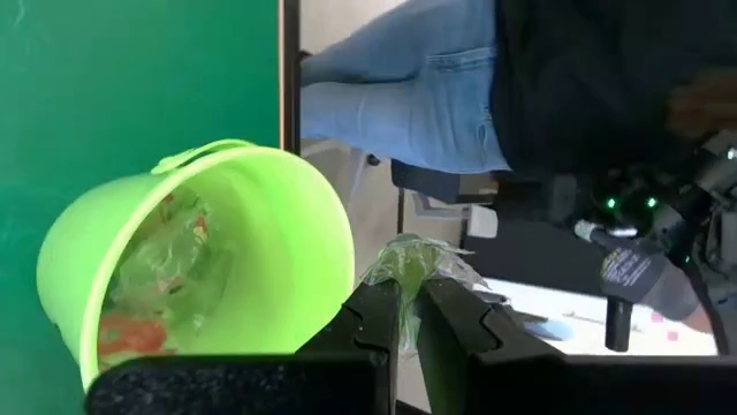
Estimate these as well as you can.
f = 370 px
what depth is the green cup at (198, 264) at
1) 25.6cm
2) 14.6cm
1)
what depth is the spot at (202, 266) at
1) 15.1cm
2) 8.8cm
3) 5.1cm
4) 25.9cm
4)
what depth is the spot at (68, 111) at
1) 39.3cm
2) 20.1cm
2)
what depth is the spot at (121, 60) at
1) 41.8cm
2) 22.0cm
2)
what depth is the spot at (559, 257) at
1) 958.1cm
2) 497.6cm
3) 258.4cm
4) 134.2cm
3)
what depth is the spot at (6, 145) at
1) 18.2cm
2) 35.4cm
1)
